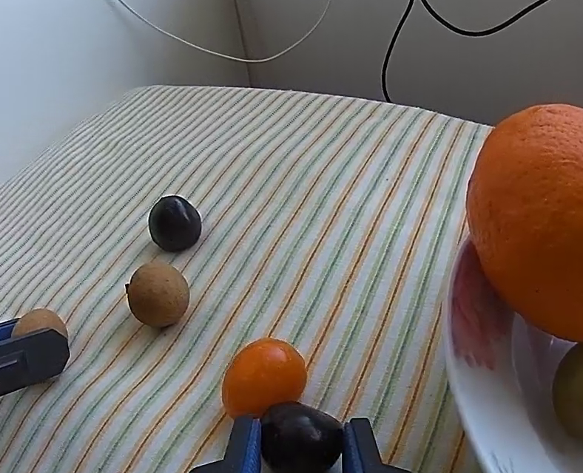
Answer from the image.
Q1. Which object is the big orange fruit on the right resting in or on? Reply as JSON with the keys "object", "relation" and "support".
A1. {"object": "big orange fruit", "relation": "in", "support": "white bowl or plate"}

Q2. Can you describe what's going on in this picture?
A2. Several small round items in black, brown and orange sit on a striped surface, with dark gripper fingers at the bottom and left edges and a dish of larger fruit on the right.

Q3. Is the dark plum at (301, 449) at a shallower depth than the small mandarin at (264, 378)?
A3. yes

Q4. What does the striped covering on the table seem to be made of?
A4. It seems to be made of woven fabric.

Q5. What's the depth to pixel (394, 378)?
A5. approximately 13.8 cm

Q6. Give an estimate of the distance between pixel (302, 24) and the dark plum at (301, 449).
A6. approximately 46.4 cm

